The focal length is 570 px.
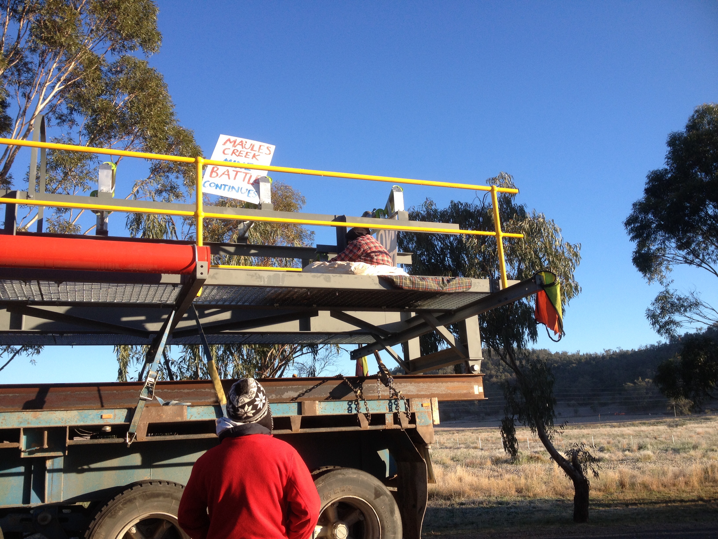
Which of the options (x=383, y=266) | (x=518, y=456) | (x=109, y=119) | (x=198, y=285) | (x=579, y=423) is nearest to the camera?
(x=198, y=285)

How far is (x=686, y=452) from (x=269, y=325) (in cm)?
2516

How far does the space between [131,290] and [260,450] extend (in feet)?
7.93

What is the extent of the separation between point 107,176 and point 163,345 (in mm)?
1857

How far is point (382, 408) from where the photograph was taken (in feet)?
15.3

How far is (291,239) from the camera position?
14.2m

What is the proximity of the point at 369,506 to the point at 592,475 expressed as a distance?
16.4m

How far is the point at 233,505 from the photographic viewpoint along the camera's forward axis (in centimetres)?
239

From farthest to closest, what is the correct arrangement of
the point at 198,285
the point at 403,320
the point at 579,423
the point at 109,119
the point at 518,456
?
the point at 579,423 → the point at 518,456 → the point at 109,119 → the point at 403,320 → the point at 198,285

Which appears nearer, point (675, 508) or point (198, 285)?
point (198, 285)

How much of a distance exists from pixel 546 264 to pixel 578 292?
125 cm

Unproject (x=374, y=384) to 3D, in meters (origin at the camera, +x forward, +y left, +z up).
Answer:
(4.87, -0.13, -0.98)

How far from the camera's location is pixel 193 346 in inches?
481

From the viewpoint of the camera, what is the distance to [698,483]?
17.1 meters

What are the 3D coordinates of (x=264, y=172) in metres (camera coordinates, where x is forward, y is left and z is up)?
(5.77, 0.95, 0.98)

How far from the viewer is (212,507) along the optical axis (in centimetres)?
244

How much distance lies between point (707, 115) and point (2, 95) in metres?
19.7

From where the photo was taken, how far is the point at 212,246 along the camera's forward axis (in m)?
5.95

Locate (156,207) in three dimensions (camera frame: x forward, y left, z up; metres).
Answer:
(5.32, 1.89, 0.58)

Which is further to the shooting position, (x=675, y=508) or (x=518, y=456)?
(x=518, y=456)

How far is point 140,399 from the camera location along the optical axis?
3.96 m

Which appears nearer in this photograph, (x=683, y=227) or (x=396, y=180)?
(x=396, y=180)

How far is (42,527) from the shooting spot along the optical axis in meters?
4.07
